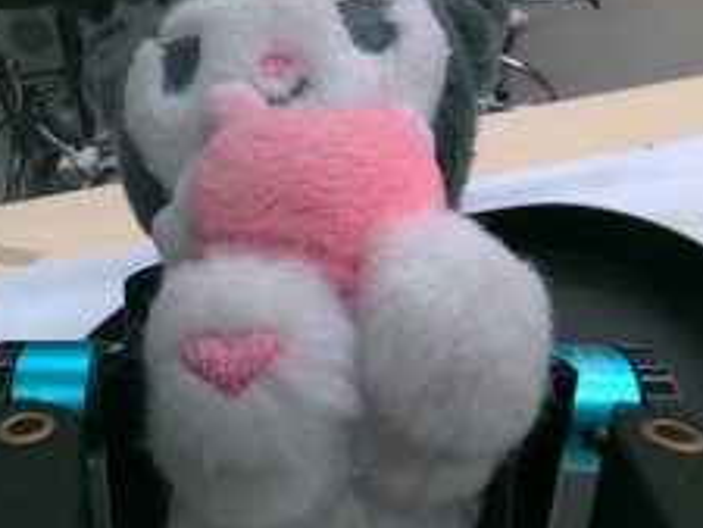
Operator: For this image, is the camera closer to the spot at (20, 192) or not, when compared with the spot at (629, 451)? (yes/no)
Robot: No.
Operator: am i right that the spot at (39, 92) is further from camera than the spot at (317, 385)
(yes/no)
Robot: Yes.
Operator: Which lies at a shorter distance from the camera: the spot at (445, 317) or the spot at (470, 51)?
Robot: The spot at (445, 317).
Operator: Quick sanity check: the spot at (45, 454) more than 40 millimetres out from the camera? (yes/no)
Robot: Yes.
